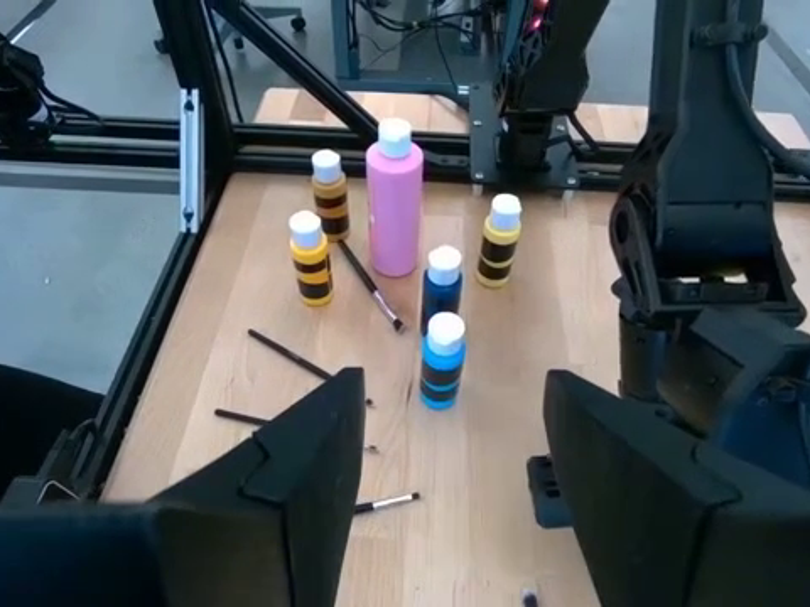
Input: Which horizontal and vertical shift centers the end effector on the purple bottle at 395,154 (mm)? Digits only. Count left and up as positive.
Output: [23, 8]
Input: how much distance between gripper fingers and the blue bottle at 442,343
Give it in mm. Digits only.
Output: 296
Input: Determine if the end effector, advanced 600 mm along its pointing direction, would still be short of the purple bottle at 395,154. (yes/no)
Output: no
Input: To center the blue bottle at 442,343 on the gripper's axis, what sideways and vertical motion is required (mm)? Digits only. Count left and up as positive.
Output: [-14, -117]
